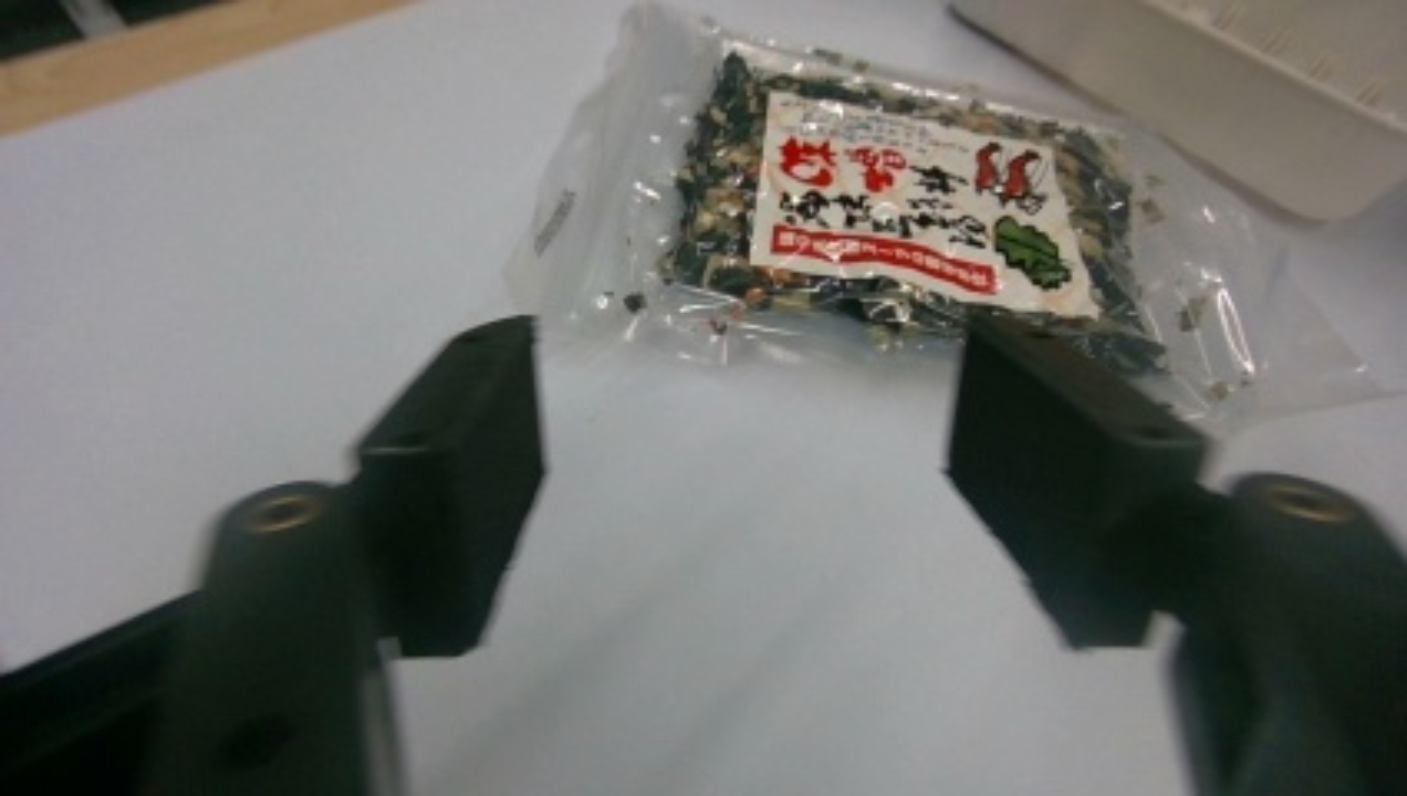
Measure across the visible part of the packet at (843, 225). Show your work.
Real size ≈ 30.5 cm
Edge pixels: (560, 156), (1346, 349)
Size in the image = √((1346 − 560)² + (349 − 156)²) = 809 px
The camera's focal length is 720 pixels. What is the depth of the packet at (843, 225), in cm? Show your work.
Distance = focal length × real size / size in the image = 720 × 30.5 / 809 = 27.1 cm
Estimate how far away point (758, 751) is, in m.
0.171
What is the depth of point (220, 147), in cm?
25.7
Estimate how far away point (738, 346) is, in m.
0.236
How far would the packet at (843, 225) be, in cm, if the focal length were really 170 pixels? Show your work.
Distance = focal length × real size / size in the image = 170 × 30.5 / 809 = 6.4 cm
